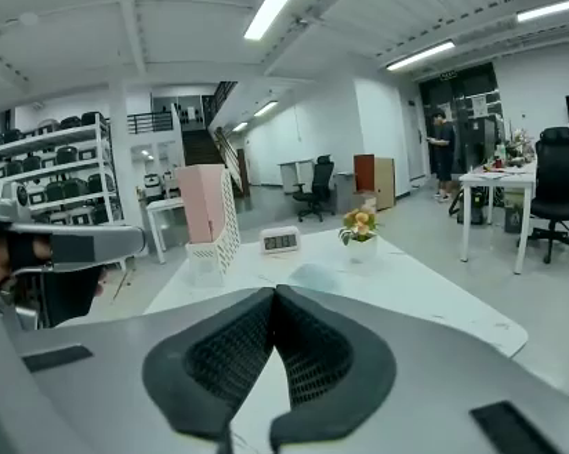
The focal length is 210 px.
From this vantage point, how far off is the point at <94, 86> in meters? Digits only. 2.03
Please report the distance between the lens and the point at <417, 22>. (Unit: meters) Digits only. 1.78
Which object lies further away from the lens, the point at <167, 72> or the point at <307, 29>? point at <167, 72>
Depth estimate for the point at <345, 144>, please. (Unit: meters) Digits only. 3.41
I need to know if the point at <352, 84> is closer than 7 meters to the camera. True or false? True.
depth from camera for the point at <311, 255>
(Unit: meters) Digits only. 0.67
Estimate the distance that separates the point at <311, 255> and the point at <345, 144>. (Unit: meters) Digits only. 3.30
